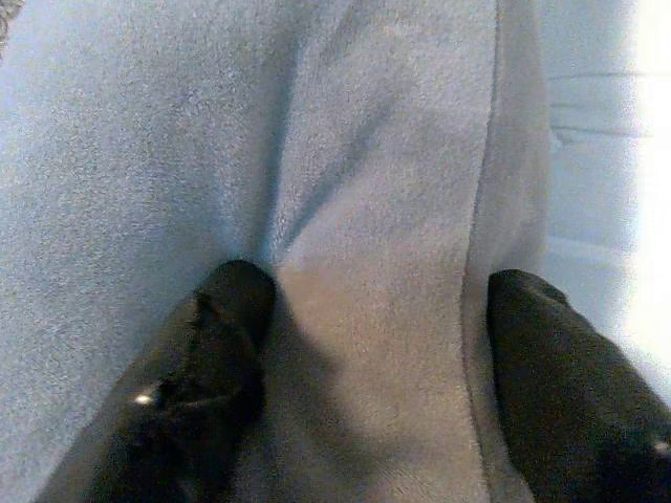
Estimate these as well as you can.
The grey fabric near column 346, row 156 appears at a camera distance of 9cm.
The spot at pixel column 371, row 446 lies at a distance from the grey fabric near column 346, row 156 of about 6cm.
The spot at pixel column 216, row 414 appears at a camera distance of 7cm.
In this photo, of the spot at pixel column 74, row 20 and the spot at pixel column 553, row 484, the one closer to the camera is the spot at pixel column 553, row 484.
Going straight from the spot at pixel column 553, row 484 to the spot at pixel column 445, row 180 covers 5cm.
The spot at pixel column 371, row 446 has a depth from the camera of 8cm.
